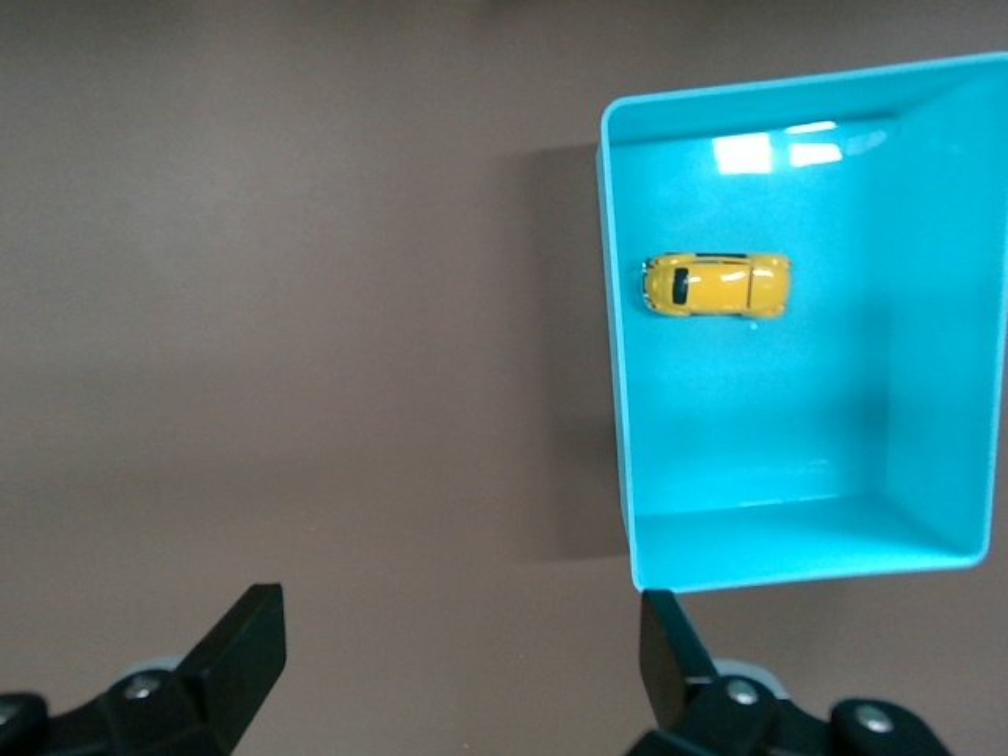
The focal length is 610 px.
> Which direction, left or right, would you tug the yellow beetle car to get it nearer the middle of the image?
left
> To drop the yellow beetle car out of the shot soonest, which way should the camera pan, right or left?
left
